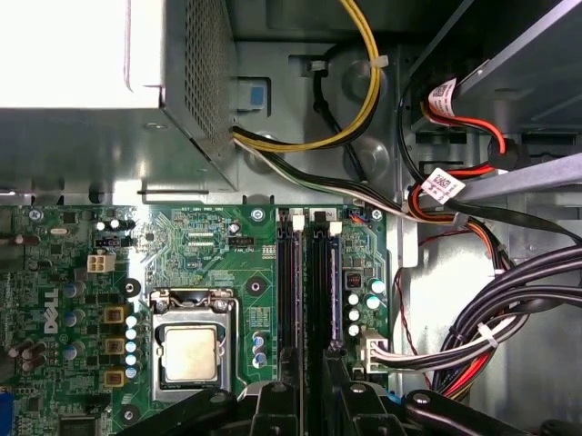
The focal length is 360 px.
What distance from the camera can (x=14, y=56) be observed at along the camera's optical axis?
0.254ft

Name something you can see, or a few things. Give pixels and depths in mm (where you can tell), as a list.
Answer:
- silver processor socket [191, 350]: 210 mm
- grey perforated power-supply box [110, 119]: 86 mm
- yellow cable [375, 84]

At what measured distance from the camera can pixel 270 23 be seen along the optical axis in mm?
216

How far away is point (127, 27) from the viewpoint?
3.08 inches

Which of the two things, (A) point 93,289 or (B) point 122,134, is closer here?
(B) point 122,134

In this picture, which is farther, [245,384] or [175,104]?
[245,384]

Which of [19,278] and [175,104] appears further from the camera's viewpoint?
[19,278]

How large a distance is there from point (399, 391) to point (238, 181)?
16.9 centimetres

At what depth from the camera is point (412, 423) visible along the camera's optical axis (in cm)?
10.1

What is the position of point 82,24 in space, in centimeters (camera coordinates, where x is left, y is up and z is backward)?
(4.5, 4.3, -7.8)

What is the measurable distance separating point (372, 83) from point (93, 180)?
0.14 metres

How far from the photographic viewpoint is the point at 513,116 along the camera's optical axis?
20.1cm

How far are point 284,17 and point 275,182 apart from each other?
3.81 inches

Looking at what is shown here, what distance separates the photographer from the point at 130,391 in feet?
0.70

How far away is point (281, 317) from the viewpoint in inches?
8.43

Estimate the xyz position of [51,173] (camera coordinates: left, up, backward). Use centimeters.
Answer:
(10.7, 2.2, -16.0)

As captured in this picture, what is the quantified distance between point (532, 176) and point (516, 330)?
86 millimetres

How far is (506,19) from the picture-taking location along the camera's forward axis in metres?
0.14
